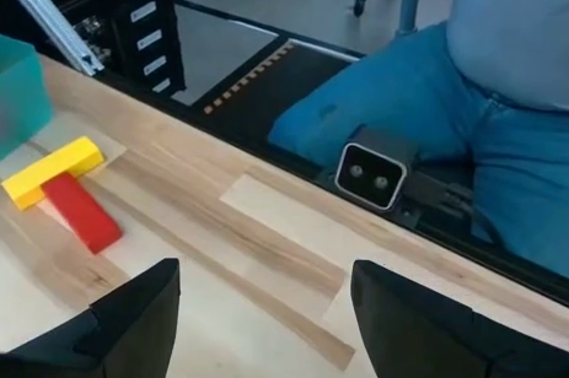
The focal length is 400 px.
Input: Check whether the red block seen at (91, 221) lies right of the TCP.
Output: no
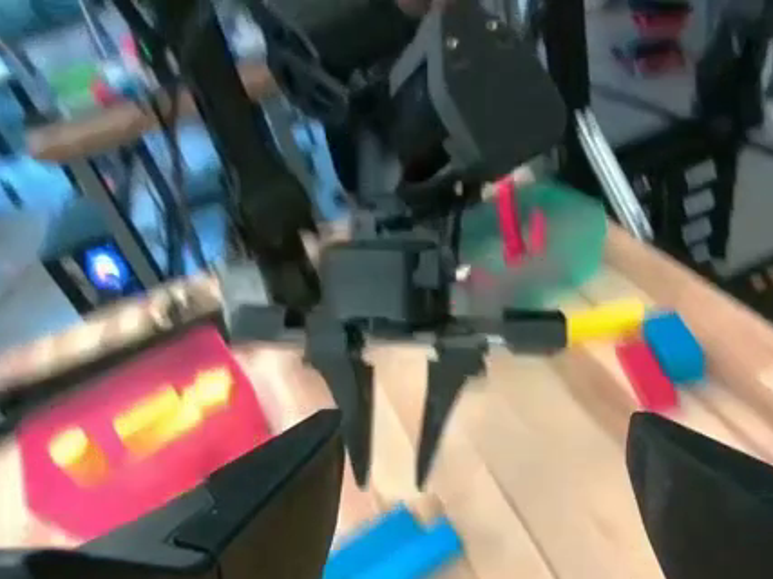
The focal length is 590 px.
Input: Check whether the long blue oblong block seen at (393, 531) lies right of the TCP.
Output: no
